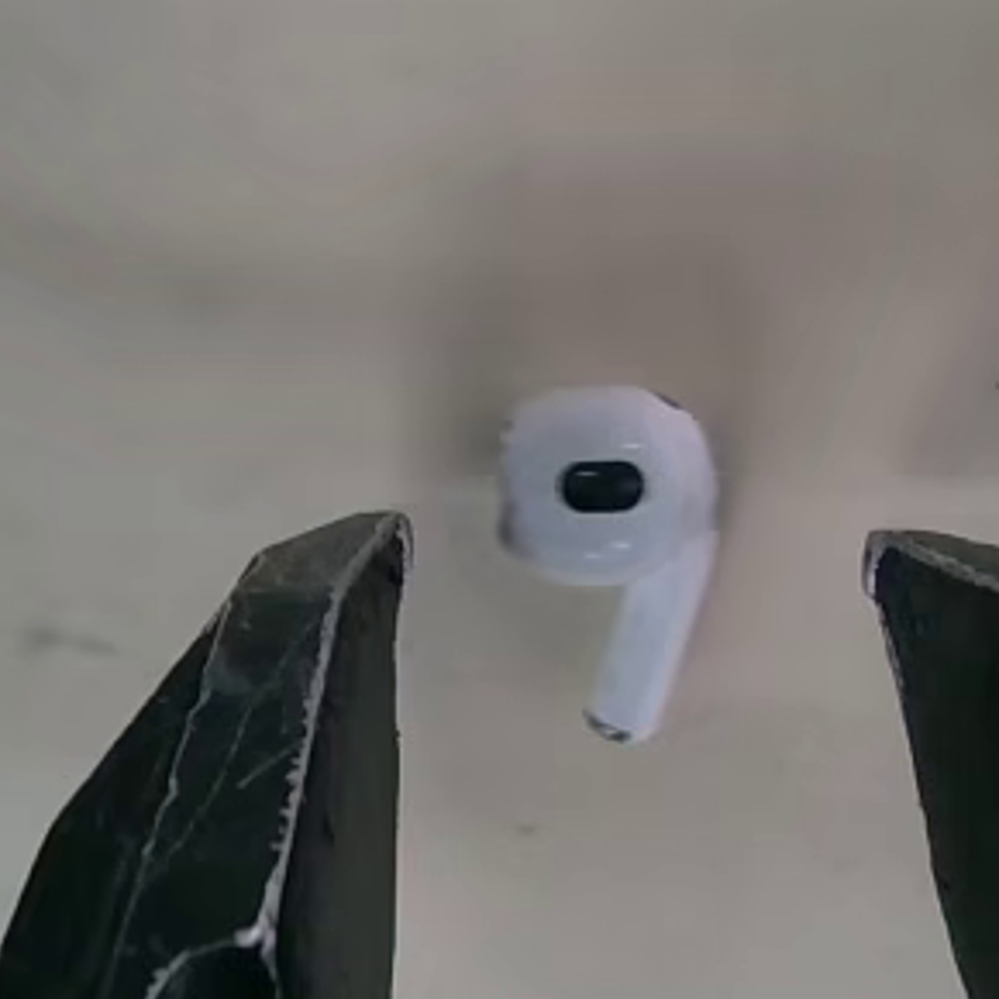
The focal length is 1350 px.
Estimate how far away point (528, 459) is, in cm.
10.0
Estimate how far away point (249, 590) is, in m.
0.081
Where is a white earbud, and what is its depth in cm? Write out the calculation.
Pixel: (604, 463)
Opposite edges: (528, 563), (711, 563)
Apparent size = 711 - 528 = 183 px
Real size: about 1.4 cm
Distance = focal length * real size / apparent size = 1350 * 1.4 / 183 = 10.3 cm
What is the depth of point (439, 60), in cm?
9.4
